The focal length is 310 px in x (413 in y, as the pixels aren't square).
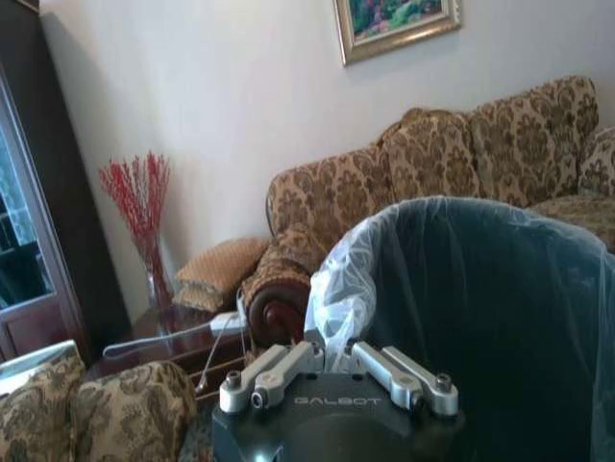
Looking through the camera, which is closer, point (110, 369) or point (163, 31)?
point (110, 369)

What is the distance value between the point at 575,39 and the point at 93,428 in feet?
9.928

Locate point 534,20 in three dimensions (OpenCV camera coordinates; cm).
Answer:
(151.0, -107.4, 211.0)

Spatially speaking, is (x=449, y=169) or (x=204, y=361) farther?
(x=449, y=169)

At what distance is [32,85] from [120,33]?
54.3cm

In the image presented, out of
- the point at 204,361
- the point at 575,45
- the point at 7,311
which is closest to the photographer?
the point at 204,361

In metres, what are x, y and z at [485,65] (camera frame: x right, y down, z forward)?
(1.195, -0.857, 2.139)

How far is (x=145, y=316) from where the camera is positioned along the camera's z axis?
2.020 meters

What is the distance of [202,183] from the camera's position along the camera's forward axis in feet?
7.048

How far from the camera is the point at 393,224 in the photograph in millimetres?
304

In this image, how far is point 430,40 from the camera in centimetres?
211.3

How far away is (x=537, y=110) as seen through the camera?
1.863 m

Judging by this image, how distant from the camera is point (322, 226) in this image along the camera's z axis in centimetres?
185.7

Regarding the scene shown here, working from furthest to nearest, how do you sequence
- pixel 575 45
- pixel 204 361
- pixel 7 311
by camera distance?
1. pixel 575 45
2. pixel 7 311
3. pixel 204 361

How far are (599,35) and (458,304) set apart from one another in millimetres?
2775

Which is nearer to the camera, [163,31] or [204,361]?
[204,361]

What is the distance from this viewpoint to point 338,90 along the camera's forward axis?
2.118m

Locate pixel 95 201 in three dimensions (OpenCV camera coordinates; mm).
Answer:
(-1478, -160, 2132)

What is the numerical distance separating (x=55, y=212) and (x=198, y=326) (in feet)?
3.320

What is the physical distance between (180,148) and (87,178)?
641 mm

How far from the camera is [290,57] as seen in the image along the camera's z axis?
2.074 meters

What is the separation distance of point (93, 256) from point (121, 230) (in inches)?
8.64

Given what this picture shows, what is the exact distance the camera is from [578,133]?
6.082 ft
